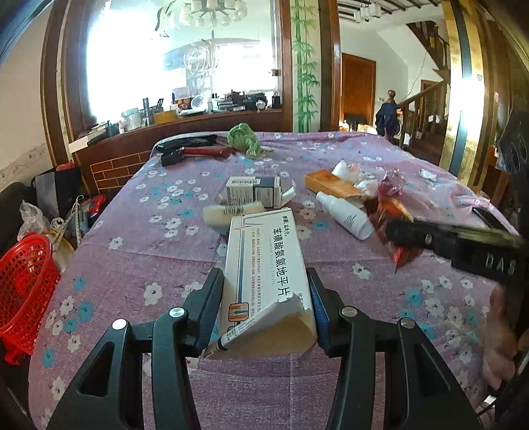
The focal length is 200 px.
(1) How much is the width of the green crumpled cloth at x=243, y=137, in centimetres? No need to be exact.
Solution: 7 centimetres
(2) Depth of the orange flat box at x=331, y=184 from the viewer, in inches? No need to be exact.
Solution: 12 inches
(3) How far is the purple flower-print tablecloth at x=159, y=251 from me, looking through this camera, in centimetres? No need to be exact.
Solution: 22 centimetres
